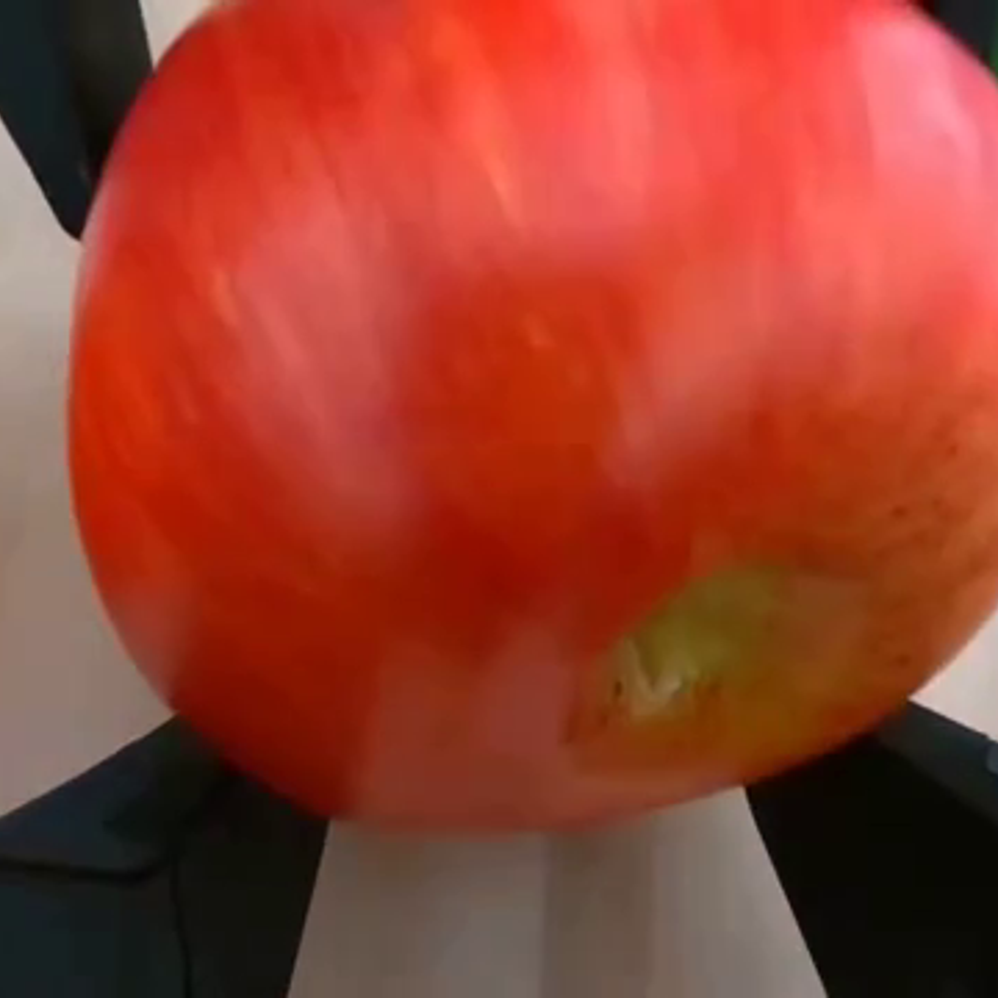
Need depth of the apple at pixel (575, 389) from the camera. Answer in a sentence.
The z-distance from the camera to the apple at pixel (575, 389) is 53 mm.

